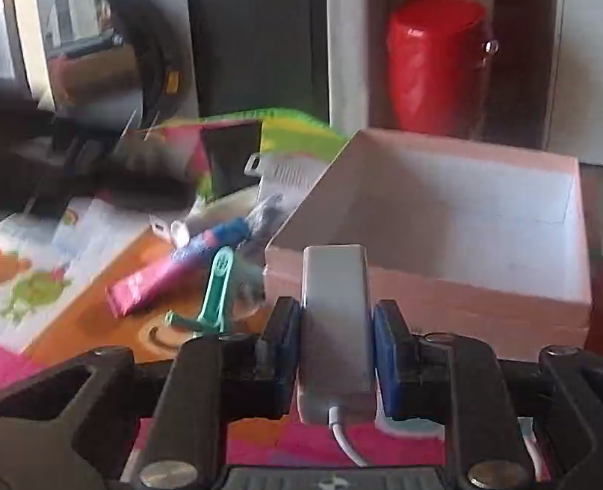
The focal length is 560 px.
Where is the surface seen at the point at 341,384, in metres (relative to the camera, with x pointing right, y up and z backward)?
(0.008, -0.029, -0.114)

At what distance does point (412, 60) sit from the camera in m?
1.225

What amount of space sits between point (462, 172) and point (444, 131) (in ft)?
2.949

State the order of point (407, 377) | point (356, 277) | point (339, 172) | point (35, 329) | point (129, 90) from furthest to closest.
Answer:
1. point (129, 90)
2. point (339, 172)
3. point (35, 329)
4. point (356, 277)
5. point (407, 377)

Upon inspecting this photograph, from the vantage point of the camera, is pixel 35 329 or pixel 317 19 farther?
pixel 317 19

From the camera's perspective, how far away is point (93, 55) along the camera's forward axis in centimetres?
154.2

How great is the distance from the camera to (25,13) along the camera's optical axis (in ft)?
5.405

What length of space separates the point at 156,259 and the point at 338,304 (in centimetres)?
34.9

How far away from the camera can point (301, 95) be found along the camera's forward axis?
1416mm

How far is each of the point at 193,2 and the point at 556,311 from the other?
134.7 cm

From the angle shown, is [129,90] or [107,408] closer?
[107,408]

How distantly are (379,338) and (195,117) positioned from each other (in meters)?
1.515

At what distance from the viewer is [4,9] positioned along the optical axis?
66.60 inches

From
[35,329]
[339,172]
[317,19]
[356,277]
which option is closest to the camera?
[356,277]

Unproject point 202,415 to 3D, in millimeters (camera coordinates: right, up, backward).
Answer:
(-14, -24, -74)

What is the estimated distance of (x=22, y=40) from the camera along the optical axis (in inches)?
67.82

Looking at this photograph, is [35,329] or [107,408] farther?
[35,329]

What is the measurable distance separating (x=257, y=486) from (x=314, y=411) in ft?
0.195

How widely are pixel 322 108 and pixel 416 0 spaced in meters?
0.374

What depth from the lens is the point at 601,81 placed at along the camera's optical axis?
4.936 ft

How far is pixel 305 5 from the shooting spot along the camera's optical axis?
127.3 centimetres

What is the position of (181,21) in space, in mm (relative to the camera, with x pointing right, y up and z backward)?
(-332, 596, -1395)

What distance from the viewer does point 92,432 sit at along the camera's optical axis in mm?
71
